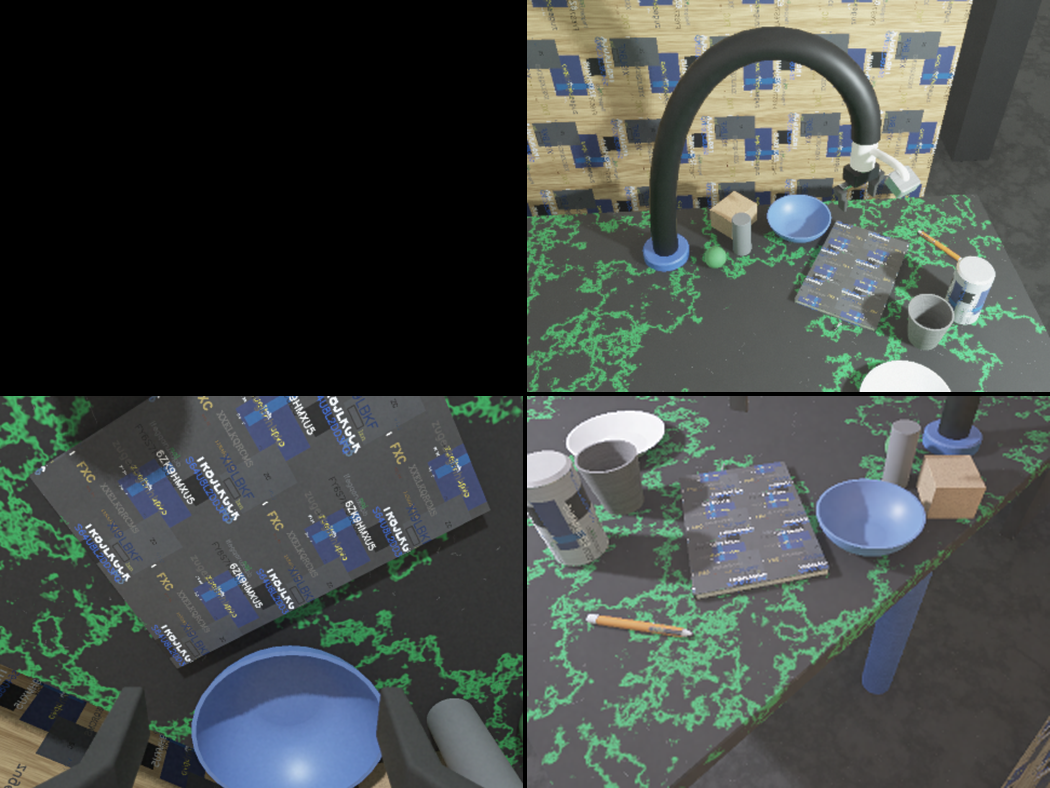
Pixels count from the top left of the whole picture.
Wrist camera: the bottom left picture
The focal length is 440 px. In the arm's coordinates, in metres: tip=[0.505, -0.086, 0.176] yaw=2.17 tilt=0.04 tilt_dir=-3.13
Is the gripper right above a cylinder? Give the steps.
Cylinder: pixel (474, 752)
Going straight down, the gripper lands at: (262, 528)
Error right in the image ≈ 0.138 m
Error up in the image ≈ -0.142 m
Image right, in the arm's axes = (cos(yaw), sin(yaw)) = (cos(2.17), sin(2.17)) = (-0.564, 0.826)
Image up, in the arm's axes = (-sin(yaw), cos(yaw)) = (-0.826, -0.564)
Move = error right × image right + error up × image up = 0.138 × (-0.564, 0.826) + (-0.142) × (-0.826, -0.564) = (0.039, 0.194) m
New position = tip + move = (0.505, -0.086) + (0.039, 0.194) = (0.544, 0.108) m
Length of the move = √(0.039² + 0.194²) = 0.198 m
Lined up (within 0.02 m)? 0.198 ≥ 0.02, so no
